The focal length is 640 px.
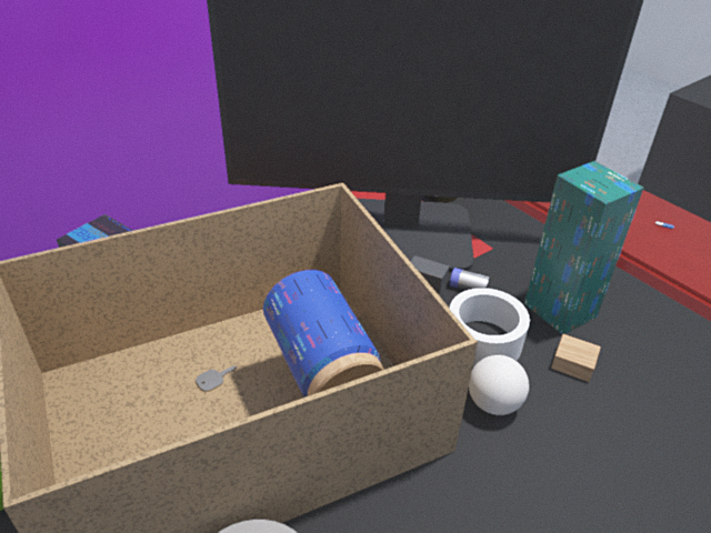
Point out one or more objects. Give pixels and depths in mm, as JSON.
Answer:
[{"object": "block", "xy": [576, 358], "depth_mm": 776}, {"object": "box", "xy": [581, 244], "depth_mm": 760}, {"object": "jar", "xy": [318, 333], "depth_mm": 644}, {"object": "ball", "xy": [499, 384], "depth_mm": 696}]

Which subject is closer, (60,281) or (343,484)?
(343,484)

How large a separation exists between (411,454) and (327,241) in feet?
0.996

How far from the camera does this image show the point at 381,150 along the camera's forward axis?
0.907 m

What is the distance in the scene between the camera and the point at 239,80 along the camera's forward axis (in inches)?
33.69

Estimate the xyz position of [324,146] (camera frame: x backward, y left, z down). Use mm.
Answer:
(-909, 43, -171)

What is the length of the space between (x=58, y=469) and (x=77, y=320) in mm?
168

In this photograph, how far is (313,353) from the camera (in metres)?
0.633

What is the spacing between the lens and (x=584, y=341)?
2.733 ft

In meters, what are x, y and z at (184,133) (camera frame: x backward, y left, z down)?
(-1.241, 0.331, -0.258)

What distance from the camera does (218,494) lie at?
554mm

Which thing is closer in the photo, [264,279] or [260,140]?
[264,279]

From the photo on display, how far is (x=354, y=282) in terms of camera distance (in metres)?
0.838

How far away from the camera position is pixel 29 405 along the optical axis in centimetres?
62.8

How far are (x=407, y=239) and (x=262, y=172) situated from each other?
0.239 m

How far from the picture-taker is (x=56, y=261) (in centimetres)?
68.6

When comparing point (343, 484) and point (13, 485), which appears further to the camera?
point (343, 484)

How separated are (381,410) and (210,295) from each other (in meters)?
0.316
